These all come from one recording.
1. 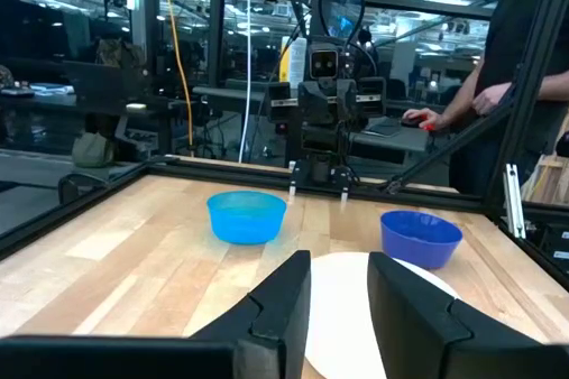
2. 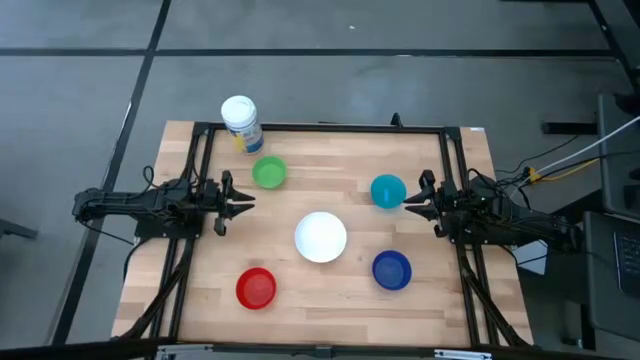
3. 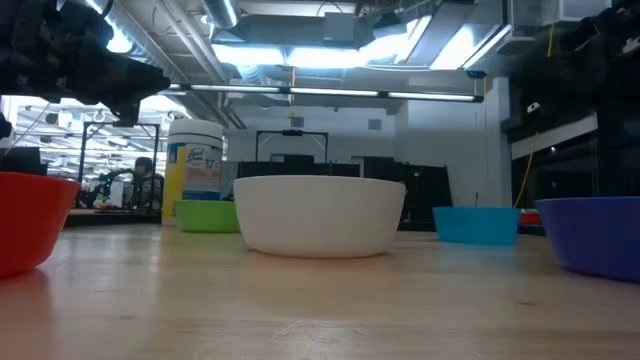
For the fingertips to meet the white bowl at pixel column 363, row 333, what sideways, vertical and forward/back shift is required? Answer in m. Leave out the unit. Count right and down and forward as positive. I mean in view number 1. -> 0.047, 0.184, 0.192
